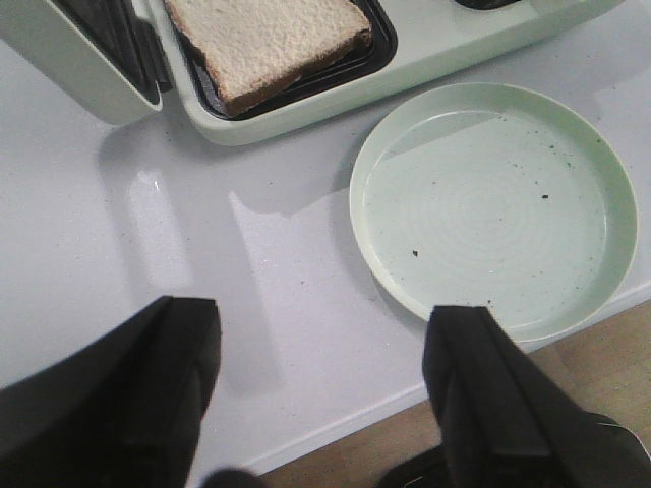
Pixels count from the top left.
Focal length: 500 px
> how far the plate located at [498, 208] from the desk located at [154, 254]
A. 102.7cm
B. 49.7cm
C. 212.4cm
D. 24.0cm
D
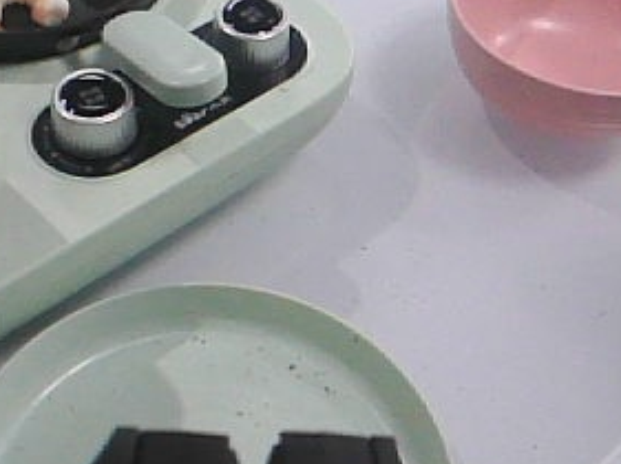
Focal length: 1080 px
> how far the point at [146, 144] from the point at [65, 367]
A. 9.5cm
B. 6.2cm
A
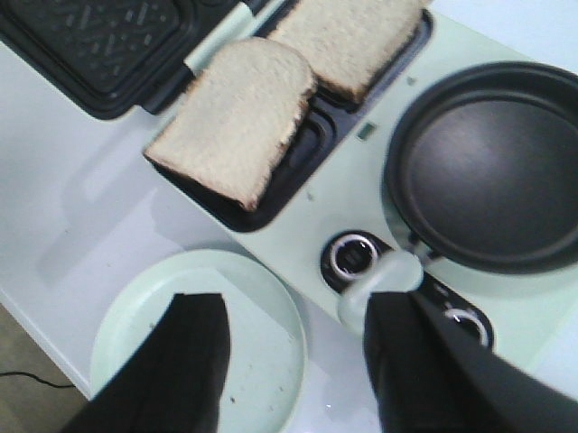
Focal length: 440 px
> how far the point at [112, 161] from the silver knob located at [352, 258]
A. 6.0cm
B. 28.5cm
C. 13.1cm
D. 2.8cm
B
